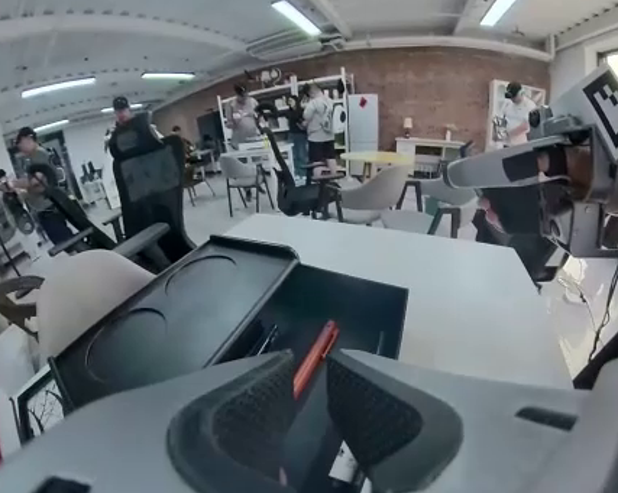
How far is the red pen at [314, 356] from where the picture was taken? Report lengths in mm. around 182 mm
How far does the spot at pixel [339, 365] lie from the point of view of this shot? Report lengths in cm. around 9.5 cm
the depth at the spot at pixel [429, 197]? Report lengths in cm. around 133.4 cm
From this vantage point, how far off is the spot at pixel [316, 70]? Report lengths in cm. around 356.1 cm
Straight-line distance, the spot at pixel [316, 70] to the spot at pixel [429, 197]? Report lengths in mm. around 3885 mm
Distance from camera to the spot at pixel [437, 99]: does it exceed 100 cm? yes
